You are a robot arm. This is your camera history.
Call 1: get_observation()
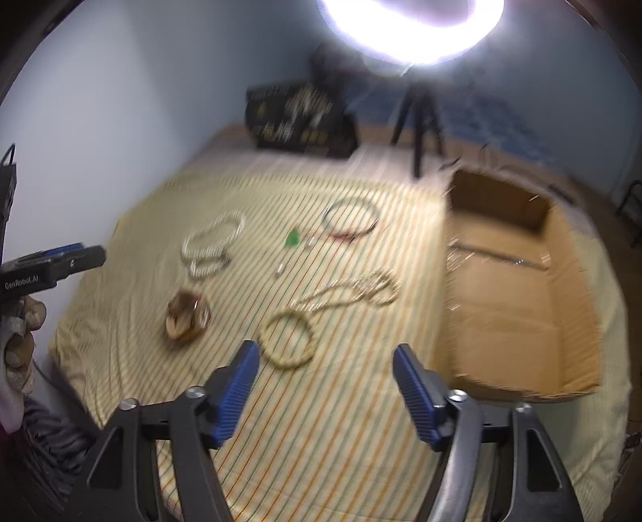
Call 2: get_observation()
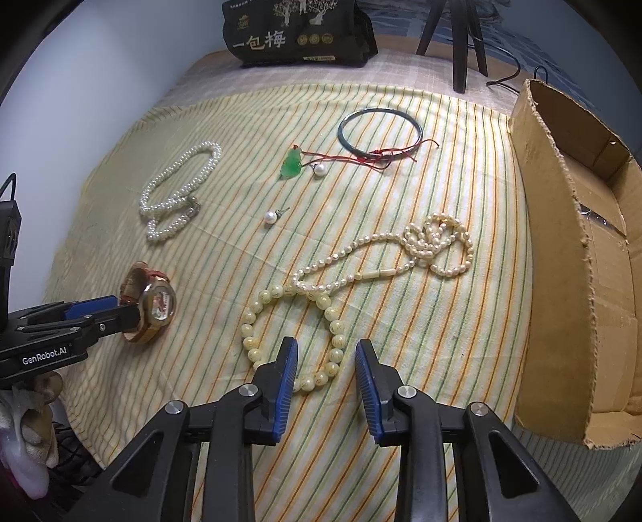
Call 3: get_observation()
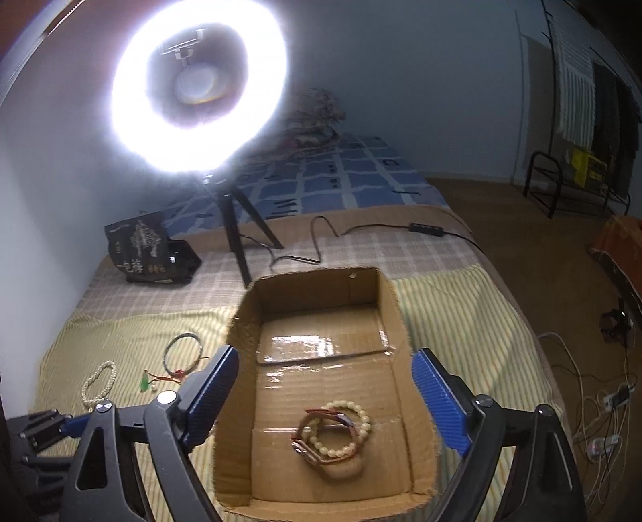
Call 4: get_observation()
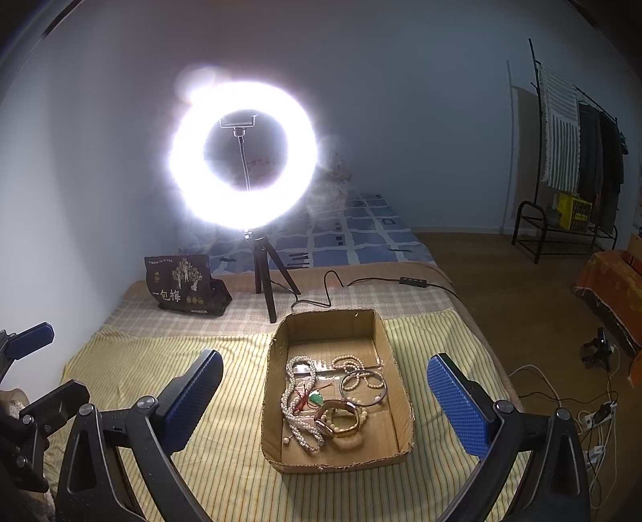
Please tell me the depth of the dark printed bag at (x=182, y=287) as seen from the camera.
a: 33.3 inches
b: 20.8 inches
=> b
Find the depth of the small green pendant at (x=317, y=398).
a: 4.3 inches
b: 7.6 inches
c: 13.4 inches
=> c
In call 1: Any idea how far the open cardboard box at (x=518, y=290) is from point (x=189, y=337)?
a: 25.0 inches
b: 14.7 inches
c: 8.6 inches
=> b
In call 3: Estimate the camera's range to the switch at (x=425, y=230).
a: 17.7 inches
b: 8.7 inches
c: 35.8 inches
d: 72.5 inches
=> a
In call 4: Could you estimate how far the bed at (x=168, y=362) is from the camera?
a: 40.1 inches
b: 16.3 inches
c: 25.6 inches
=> b
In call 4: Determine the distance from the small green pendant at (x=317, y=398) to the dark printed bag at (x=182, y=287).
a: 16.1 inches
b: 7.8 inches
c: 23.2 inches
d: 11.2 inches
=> a
